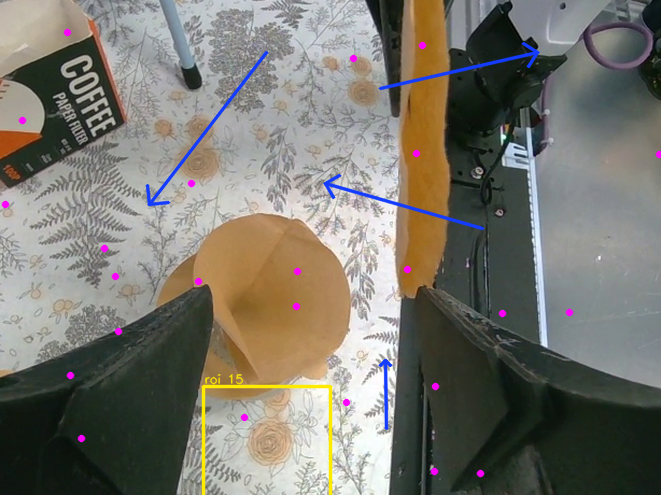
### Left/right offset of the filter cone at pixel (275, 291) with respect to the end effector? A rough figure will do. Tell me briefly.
Best guess: 3 cm left.

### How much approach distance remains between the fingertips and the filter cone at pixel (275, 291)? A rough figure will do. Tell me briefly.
Roughly 11 cm ahead of the tips.

